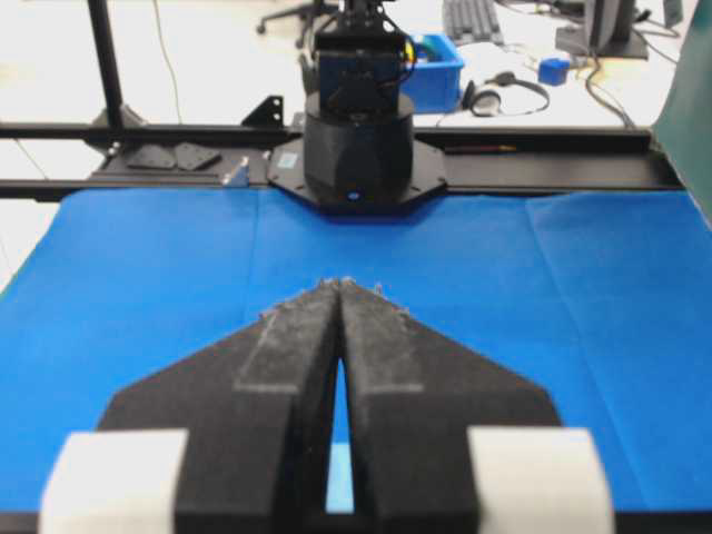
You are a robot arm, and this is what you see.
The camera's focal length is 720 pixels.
Q: How much farther than the spot at <583, 361> is the spot at <45, 138> from the camera?
A: Approximately 14.4 inches.
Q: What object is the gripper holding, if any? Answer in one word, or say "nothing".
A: Nothing
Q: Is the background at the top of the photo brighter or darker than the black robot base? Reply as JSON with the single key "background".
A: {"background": "brighter"}
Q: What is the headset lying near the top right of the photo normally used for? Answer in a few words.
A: Listening to audio
